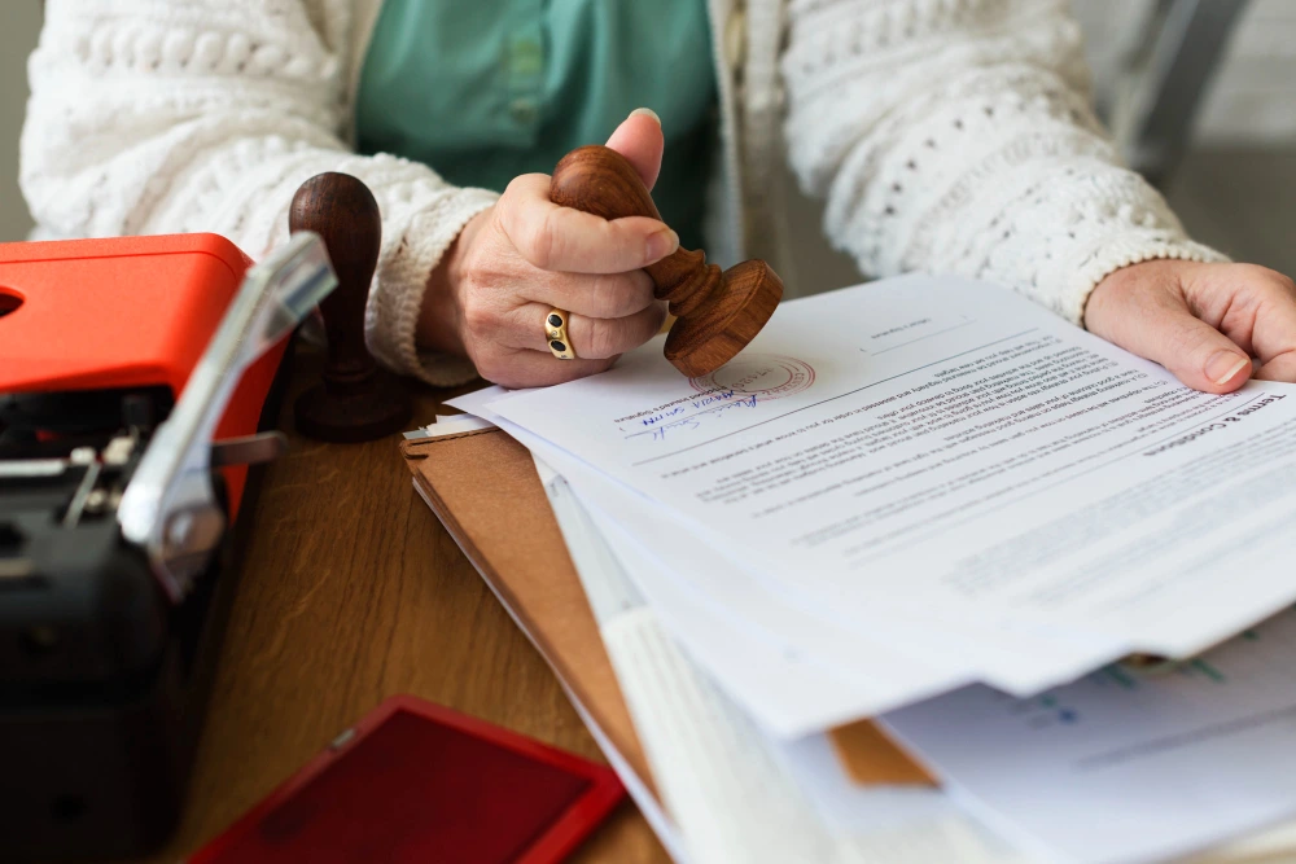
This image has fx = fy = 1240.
the white document at x=741, y=614 observed depth (centimetres) = 38
the brown cardboard folder at x=552, y=587 distance from lens (centimetres) = 43
the spot at x=690, y=533 camera distance (centimetres) = 43
extra camera distance the spot at x=482, y=286 compared to the spot at x=398, y=719 (centimetres) = 14
camera depth of the spot at x=35, y=648 (centimetres) = 34
